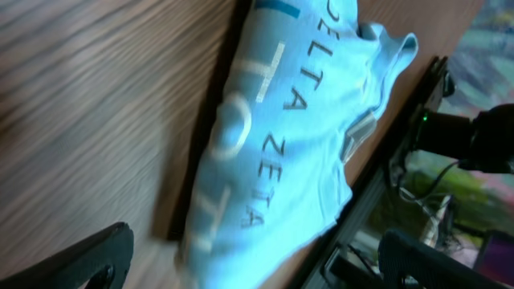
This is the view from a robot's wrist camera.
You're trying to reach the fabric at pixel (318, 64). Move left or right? Right
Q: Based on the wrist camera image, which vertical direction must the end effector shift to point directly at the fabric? Up
